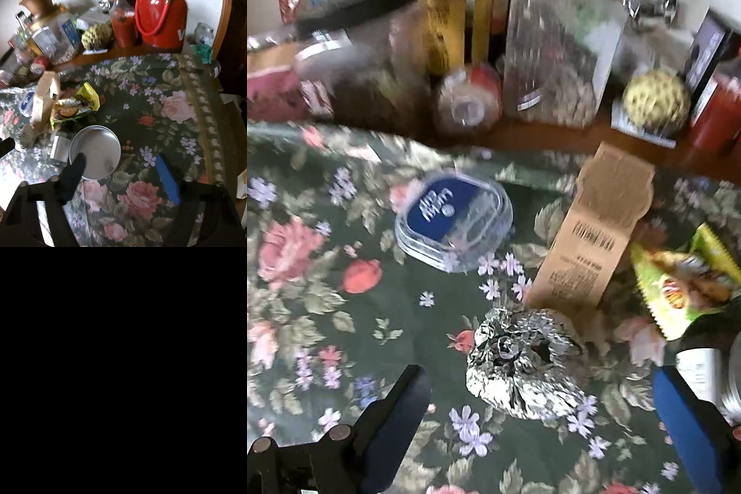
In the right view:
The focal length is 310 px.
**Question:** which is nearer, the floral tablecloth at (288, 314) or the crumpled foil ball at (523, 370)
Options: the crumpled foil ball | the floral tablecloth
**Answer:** the crumpled foil ball

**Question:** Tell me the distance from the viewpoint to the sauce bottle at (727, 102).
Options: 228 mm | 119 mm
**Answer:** 228 mm

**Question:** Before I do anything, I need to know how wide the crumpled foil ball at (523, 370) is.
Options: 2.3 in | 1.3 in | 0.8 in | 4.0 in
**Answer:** 2.3 in

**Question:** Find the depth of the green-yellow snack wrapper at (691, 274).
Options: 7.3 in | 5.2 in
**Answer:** 7.3 in

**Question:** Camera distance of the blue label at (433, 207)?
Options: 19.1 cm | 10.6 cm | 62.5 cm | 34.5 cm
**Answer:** 19.1 cm

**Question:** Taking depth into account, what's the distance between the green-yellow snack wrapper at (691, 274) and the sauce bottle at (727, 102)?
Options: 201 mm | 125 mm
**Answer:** 201 mm

